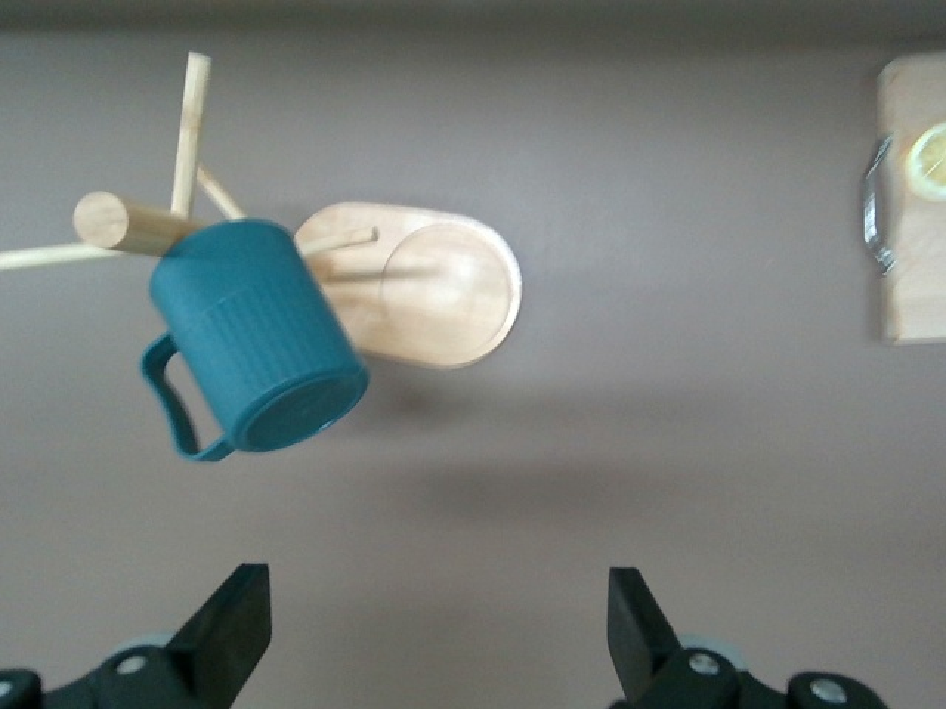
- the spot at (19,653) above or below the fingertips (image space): below
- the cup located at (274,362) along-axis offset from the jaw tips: 108 millimetres
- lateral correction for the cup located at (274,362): left
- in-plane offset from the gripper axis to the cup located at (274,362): 85 millimetres to the left and 52 millimetres up
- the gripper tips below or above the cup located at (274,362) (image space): below
